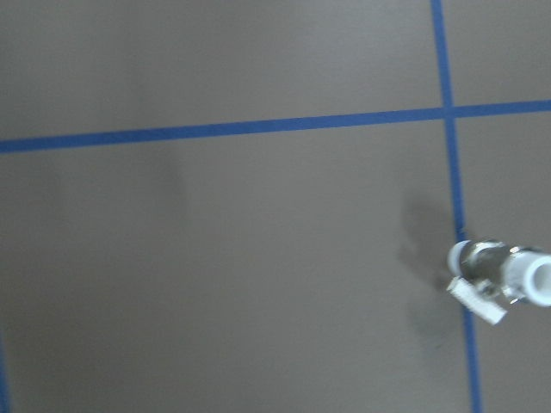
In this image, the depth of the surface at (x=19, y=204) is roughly 0.32 m.
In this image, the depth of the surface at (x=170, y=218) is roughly 0.33 m.
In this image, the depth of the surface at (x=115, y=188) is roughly 0.33 m.
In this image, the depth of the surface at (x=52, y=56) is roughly 0.32 m.
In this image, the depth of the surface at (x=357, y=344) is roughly 0.35 m.
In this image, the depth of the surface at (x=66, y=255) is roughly 0.33 m.
